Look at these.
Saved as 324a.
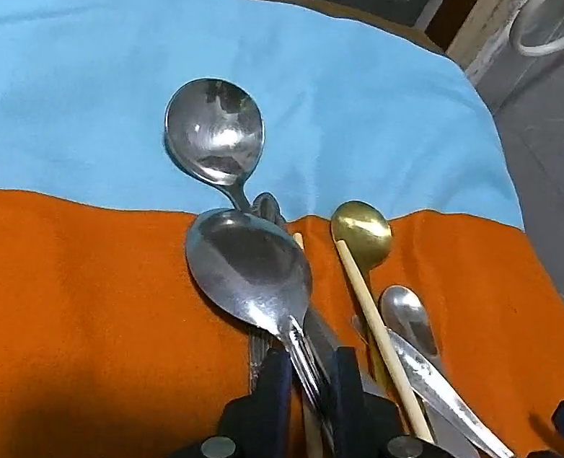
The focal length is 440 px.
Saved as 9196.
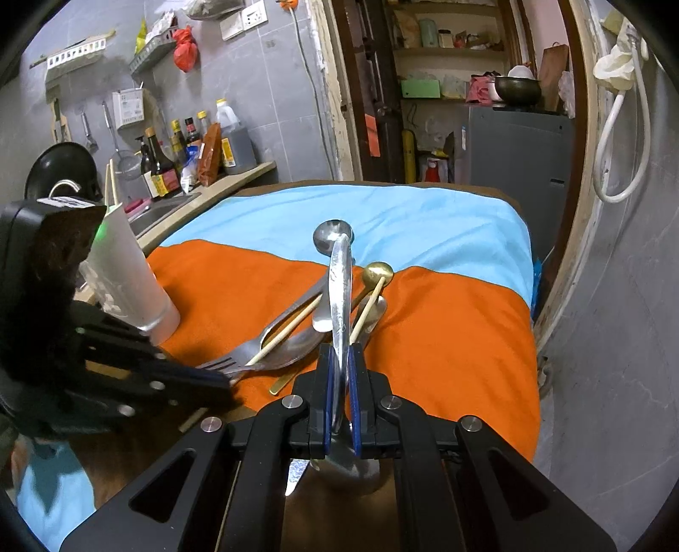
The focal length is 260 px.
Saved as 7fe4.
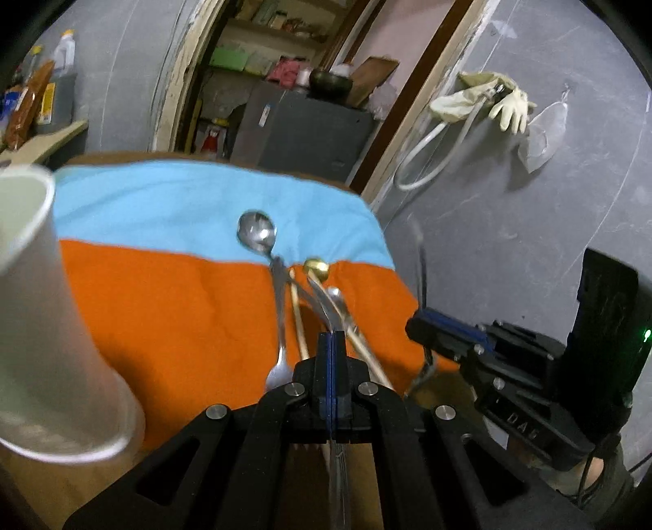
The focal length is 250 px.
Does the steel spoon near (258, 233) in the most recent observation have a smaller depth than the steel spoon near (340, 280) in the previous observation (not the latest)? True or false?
false
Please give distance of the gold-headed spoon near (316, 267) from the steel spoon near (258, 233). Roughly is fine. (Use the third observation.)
7 centimetres
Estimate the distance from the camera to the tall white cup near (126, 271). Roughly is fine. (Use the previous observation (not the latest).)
17 centimetres
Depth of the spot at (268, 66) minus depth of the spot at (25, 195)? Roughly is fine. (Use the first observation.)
8 centimetres
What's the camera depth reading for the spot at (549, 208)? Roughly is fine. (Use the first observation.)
69 centimetres
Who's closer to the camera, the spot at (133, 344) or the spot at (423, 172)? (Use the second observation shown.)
the spot at (133, 344)
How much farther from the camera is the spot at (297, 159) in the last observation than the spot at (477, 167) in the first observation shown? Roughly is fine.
79 centimetres
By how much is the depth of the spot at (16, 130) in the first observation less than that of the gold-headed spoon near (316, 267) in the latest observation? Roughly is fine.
11 centimetres
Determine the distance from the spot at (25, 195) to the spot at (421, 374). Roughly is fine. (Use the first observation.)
15 centimetres
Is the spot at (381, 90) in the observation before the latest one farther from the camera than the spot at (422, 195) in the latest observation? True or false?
true
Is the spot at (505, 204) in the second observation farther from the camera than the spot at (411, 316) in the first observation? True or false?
true
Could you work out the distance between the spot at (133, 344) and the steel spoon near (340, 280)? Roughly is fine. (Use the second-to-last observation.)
14 centimetres
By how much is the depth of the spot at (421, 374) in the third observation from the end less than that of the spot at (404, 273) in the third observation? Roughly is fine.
76 centimetres
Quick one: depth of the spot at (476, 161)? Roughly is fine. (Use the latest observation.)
63 centimetres
